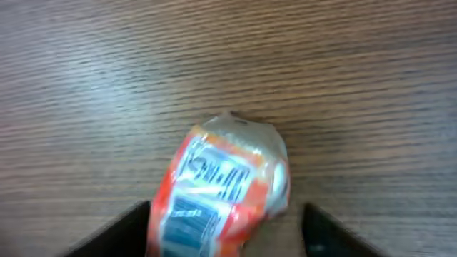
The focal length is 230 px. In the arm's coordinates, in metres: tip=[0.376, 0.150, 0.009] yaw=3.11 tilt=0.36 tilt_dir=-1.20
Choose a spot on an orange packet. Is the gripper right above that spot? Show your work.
Orange packet: pixel (224, 183)
Where the gripper would land: (231, 195)
Error right in the picture ≈ 0.004 m
Error up in the picture ≈ 0.024 m
Picture right, in the arm's axes = (cos(yaw), sin(yaw)) = (cos(3.11), sin(3.11)) = (-1.000, 0.032)
Picture up, in the arm's axes = (-sin(yaw), cos(yaw)) = (-0.032, -1.000)
Move = error right * picture right + error up * picture up = 0.004 * (-1.000, 0.032) + 0.024 * (-0.032, -1.000) = (-0.005, -0.024) m
Goal = tip + move = (0.376, 0.150) + (-0.005, -0.024) = (0.371, 0.126) m
Distance to move = sqrt((-0.005)^2 + (-0.024)^2) = 0.025 m
Lined up (within 0.02 m)? 0.025 >= 0.02, so no
